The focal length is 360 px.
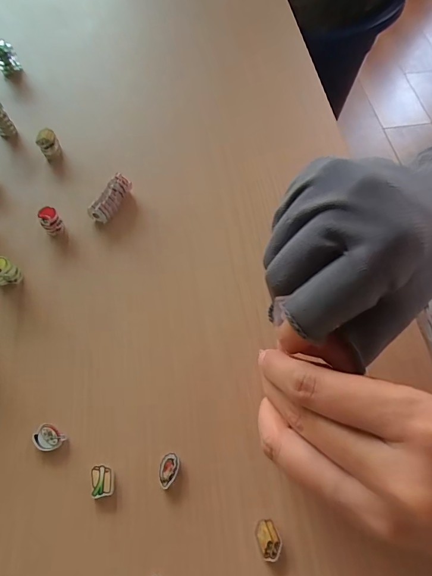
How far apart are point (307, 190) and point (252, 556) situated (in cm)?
16.8

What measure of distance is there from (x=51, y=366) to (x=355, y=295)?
0.546 feet

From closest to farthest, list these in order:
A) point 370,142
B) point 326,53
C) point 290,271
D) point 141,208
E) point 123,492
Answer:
point 290,271
point 123,492
point 141,208
point 326,53
point 370,142

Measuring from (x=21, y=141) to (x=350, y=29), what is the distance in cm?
73.8

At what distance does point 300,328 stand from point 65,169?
0.228 meters

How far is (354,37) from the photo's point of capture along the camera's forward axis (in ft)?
2.490

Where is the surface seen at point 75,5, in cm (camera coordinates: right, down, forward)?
(-19.5, -39.4, 50.1)

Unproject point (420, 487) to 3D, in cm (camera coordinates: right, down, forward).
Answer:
(6.3, 6.1, 11.0)

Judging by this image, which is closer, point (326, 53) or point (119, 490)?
point (119, 490)

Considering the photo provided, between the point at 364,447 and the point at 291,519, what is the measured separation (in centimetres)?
7.1

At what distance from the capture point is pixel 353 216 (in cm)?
14.0

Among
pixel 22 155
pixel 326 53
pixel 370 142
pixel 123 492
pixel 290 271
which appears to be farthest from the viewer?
pixel 370 142

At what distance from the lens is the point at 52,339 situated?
210 millimetres

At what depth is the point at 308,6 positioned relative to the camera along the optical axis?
2.195ft

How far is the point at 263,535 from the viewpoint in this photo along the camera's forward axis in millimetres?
166

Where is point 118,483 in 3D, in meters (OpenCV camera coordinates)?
(-0.048, 0.096, 0.177)

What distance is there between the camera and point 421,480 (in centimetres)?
11.1

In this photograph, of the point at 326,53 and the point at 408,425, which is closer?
the point at 408,425

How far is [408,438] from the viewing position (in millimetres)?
117

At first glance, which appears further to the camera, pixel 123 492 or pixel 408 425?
pixel 123 492

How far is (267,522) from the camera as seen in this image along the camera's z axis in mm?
169

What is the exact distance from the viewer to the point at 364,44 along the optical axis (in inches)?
31.55
